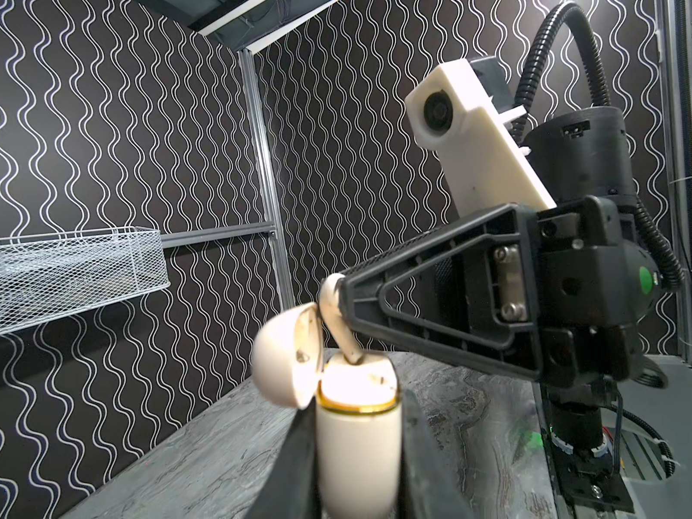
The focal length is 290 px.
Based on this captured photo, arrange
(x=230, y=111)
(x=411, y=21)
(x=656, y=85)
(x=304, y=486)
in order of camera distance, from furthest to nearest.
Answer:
(x=230, y=111), (x=411, y=21), (x=656, y=85), (x=304, y=486)

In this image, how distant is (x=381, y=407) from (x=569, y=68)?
2.590 feet

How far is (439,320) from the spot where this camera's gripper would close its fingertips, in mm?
58

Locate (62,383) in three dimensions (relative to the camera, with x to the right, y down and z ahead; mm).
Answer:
(-507, 206, 564)

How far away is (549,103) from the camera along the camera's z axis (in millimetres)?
592

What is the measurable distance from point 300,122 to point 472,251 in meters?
0.908

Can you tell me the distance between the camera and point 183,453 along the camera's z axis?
23.70 inches

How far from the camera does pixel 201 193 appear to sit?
821mm

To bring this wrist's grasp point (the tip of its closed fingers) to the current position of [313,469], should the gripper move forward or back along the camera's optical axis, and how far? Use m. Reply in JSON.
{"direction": "back", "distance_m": 0.023}

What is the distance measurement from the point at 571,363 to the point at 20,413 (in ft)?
2.508

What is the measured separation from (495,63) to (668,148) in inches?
26.21

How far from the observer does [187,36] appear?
813 millimetres

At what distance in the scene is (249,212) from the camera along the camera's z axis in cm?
96.1

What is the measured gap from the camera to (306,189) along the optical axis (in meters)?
0.948

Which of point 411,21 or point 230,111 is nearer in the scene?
point 411,21

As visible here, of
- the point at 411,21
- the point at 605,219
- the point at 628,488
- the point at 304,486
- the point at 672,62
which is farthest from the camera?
the point at 411,21

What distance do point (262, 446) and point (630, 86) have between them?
971 mm

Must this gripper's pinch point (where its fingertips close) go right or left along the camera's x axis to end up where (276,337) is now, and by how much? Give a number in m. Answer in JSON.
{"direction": "left", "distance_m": 0.022}

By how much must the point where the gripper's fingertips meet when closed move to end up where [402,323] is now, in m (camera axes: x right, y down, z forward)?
(0.016, -0.024, 0.011)

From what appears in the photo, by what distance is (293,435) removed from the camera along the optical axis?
78mm

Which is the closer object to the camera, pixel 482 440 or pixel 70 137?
pixel 482 440

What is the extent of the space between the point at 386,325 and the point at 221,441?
0.655 metres

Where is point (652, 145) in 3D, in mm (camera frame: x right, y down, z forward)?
(610, -211, 529)

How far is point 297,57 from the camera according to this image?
0.871 meters

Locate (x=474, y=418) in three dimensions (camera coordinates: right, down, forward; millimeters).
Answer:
(237, 270, 534)

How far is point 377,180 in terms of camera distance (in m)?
0.815

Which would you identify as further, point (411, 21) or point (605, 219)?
point (411, 21)
